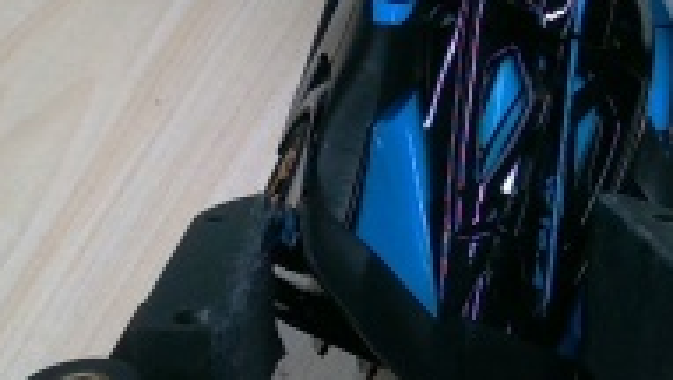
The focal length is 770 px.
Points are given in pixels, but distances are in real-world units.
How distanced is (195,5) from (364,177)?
131mm

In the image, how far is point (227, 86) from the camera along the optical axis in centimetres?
18.6

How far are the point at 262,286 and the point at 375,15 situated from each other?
0.04 meters

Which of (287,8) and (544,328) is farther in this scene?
(287,8)

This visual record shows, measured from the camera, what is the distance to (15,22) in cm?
21.3

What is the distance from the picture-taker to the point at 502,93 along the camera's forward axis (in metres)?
0.10

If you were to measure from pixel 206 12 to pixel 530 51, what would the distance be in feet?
0.40

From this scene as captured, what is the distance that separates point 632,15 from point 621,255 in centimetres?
4.2

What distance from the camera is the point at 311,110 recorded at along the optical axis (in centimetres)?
9.8

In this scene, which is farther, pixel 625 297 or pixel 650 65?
pixel 650 65

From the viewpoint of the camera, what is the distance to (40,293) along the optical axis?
0.16 m

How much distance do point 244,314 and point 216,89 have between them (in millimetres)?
116

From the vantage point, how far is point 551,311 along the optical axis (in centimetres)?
9.0

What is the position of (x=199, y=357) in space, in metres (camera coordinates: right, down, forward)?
(-0.012, 0.015, 0.068)

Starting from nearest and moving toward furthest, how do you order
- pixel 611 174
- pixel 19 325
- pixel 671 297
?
pixel 671 297, pixel 611 174, pixel 19 325

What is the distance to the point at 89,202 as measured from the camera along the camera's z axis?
0.572ft

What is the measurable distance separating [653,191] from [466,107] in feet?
0.10

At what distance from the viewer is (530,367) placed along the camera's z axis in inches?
3.37

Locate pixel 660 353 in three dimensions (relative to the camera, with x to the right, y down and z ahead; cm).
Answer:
(3.3, 1.7, 7.6)

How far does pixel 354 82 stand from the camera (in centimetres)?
9.4

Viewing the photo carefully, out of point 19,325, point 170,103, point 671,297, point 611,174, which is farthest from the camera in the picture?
point 170,103

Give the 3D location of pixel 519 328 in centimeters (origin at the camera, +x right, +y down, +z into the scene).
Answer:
(2.1, 1.6, 8.8)

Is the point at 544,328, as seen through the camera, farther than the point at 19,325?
No
